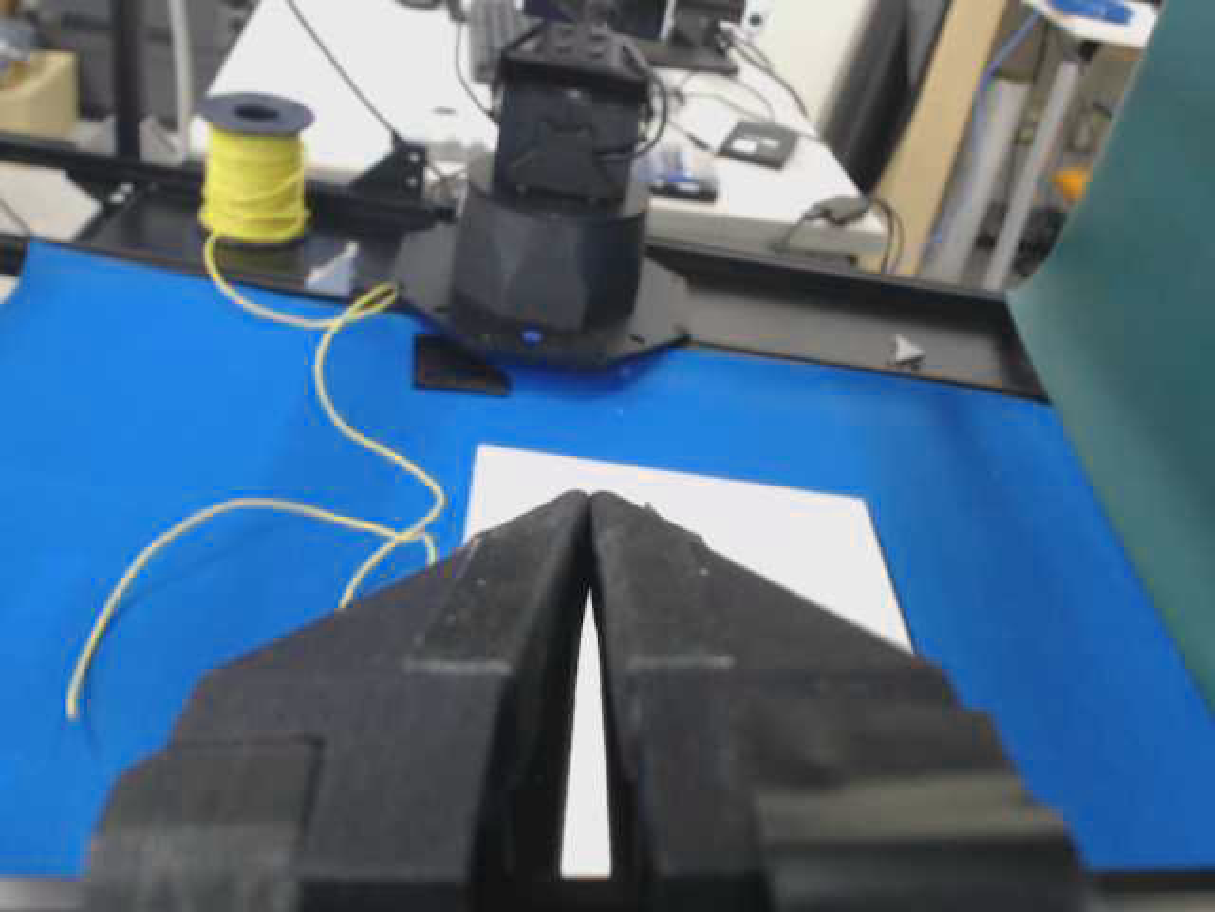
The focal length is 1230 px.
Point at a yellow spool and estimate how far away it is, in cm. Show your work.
Pixel: (253, 158)
Edge pixels: (250, 245), (256, 93)
Size in the image = √((256 − 250)² + (245 − 93)²) = 152 px
Actual size ≈ 10.8 cm
Depth = focal length × actual size / size in the image = 1230 × 10.8 / 152 = 87.4 cm
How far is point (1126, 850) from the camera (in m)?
0.508
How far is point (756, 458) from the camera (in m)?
0.735
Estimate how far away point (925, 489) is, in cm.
73.8
